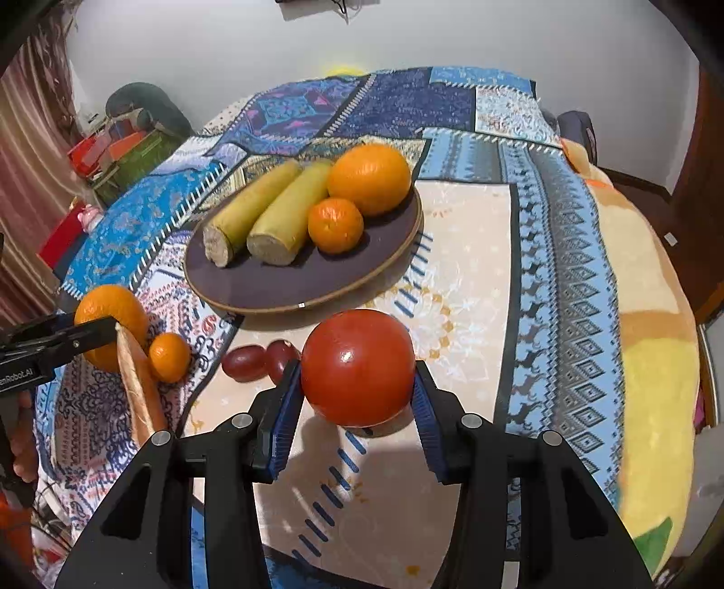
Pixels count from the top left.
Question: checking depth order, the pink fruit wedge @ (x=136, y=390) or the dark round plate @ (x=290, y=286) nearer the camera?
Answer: The pink fruit wedge

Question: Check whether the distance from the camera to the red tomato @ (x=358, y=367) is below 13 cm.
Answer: Yep

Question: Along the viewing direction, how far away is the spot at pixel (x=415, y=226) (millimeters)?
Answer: Around 176 mm

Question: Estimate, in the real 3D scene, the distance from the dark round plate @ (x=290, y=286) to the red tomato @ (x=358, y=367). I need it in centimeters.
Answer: Around 9.9 cm

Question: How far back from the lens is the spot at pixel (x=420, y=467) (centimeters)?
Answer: Around 11.2 cm

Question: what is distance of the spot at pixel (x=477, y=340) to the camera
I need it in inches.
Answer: Around 5.7 in

